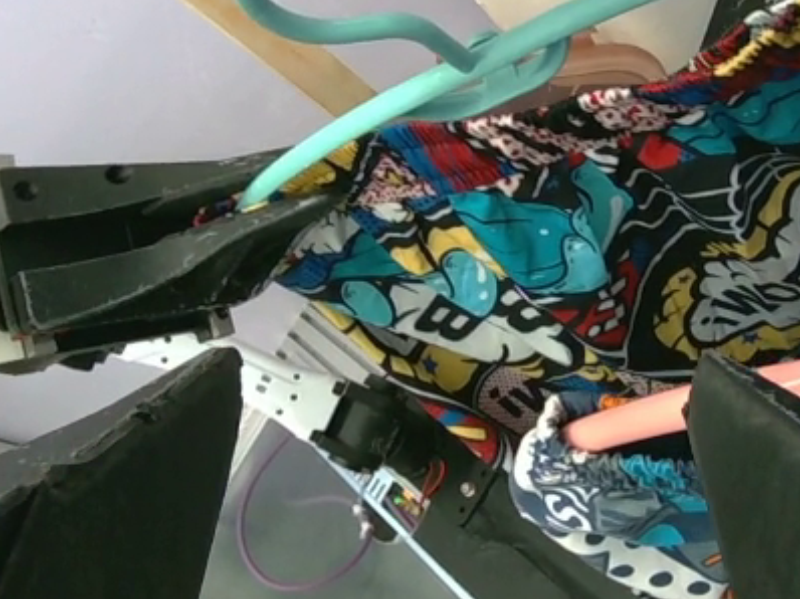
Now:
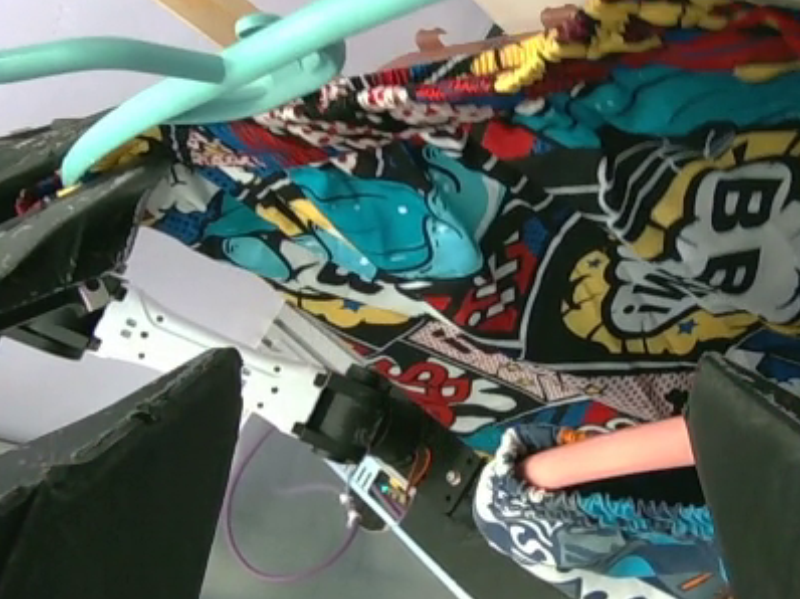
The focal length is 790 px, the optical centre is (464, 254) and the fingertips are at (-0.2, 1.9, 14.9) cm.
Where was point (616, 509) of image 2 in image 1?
[656, 469]
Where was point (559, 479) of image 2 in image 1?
[602, 441]
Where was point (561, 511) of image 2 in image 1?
[603, 472]
